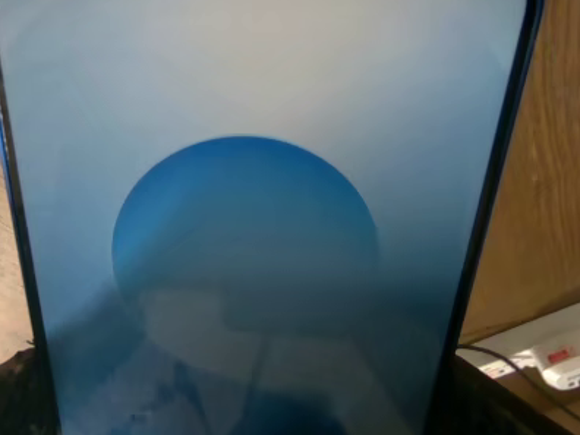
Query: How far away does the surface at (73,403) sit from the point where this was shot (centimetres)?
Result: 8.7cm
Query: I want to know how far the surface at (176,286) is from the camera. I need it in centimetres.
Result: 7.9cm
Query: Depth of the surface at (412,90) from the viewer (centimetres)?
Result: 7.0cm
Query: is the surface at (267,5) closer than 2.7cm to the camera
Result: no
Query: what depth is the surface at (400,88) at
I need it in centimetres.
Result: 7.0cm
